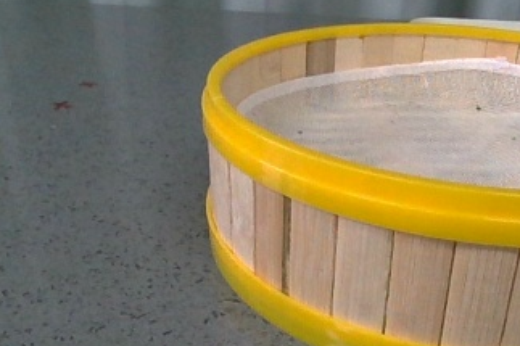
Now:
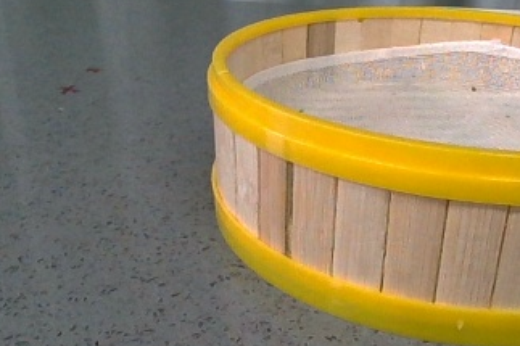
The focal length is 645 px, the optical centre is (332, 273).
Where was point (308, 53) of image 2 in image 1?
[307, 71]
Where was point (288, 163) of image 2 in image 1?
[286, 198]
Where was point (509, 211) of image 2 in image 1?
out of view
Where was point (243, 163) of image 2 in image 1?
[239, 194]
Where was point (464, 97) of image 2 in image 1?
[469, 117]
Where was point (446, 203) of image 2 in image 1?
[453, 244]
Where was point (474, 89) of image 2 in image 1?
[478, 108]
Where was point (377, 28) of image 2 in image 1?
[378, 45]
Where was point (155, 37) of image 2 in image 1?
[152, 49]
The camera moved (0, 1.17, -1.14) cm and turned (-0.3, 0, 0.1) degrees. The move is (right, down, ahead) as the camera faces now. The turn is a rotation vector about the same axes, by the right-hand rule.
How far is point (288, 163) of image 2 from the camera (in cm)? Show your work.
Same point in image 1: (286, 198)
Lens distortion: small
With the camera's turn undone = (286, 198) rotated by (0.3, 0, -0.1) degrees = (286, 195)
Shift in y = 195 - 163 = 32 px
Pixels from centre = 195 - 273 = -78 px
Depth = (focal length × move down - pixels from centre × move ahead) / shift = (645 × 1.17 - (-78) × (-1.14)) / 32 = (754.65 - 88.92) / 32 = 665.73 / 32 = 20.8 cm
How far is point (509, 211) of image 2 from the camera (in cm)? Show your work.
Same point in image 1: out of view, so can't triangulate
Estimated depth ≈ 18.6 cm
